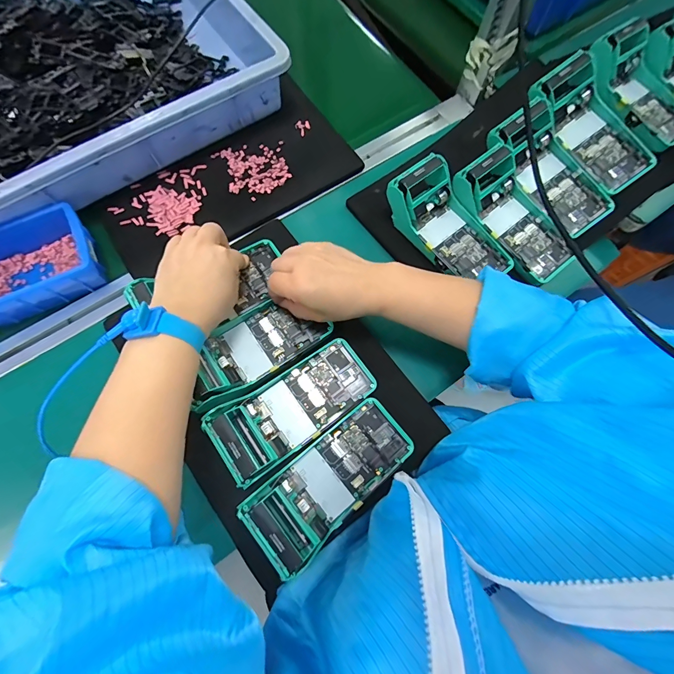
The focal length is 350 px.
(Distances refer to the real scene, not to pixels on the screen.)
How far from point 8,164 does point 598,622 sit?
624 mm

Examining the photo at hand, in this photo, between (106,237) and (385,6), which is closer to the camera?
(106,237)

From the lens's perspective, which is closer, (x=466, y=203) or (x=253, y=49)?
(x=466, y=203)

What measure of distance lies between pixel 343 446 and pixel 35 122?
19.78 inches

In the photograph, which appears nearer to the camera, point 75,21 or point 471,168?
point 471,168

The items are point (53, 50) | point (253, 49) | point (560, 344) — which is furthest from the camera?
point (253, 49)

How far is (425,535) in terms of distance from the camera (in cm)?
20.3

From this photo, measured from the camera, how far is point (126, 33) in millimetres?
472

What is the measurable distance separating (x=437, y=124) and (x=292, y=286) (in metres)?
0.382

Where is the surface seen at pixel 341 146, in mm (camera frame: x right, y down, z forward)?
(7, -268, 489)

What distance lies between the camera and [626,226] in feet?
1.515

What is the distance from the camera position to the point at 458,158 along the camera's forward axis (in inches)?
19.74

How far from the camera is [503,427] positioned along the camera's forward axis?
0.284 m

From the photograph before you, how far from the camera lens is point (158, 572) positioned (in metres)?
0.183

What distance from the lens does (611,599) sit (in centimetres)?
14.2

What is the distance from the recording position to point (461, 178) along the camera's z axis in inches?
16.33

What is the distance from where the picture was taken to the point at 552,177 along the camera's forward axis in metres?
0.451

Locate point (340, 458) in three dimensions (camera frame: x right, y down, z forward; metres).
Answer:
(0.004, 0.125, 0.358)

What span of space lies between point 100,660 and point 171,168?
49.9 centimetres

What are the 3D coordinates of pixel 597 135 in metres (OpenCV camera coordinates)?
(0.336, -0.260, 0.447)

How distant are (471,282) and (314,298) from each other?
157mm

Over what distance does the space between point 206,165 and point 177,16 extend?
0.887 ft

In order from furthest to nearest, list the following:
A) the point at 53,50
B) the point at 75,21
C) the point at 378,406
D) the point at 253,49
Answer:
the point at 253,49
the point at 75,21
the point at 53,50
the point at 378,406
